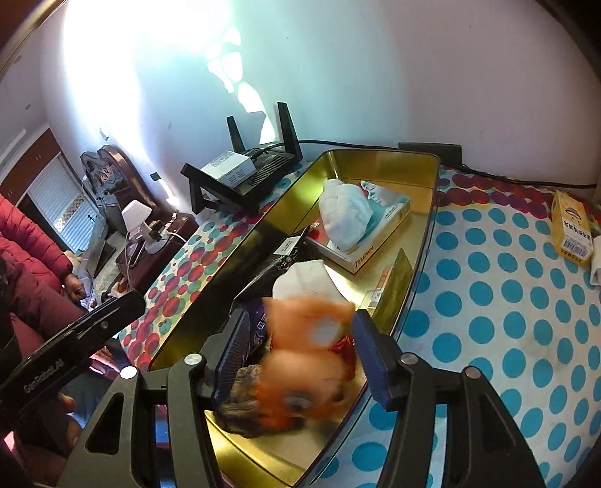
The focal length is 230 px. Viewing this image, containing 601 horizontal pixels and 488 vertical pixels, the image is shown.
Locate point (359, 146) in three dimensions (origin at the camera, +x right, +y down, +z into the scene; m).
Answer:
(0.098, -0.179, 0.341)

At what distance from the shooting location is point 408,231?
8.52 inches

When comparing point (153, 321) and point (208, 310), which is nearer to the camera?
point (208, 310)

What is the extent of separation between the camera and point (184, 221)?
2.956ft

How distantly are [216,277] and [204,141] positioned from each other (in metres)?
0.477

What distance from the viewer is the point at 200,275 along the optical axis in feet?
0.952

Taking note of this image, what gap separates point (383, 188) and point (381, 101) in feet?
0.496

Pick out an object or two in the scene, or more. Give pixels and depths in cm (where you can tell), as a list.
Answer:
- Tylenol box (375, 240): 20.2 cm
- blurred orange plush toy (308, 349)
- yellow carton (571, 229)

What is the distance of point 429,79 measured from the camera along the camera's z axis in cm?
19.9

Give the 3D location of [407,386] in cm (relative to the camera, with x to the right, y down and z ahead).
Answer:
(3.6, 4.4, 6.2)

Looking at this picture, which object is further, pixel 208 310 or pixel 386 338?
pixel 208 310

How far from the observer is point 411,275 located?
0.133 metres

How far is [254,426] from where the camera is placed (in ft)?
0.365

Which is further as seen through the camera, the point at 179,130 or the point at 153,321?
the point at 179,130

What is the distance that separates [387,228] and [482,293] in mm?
109

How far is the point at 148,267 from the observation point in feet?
2.531

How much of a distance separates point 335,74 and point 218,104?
0.273 meters

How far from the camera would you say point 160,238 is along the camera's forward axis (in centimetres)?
80.0
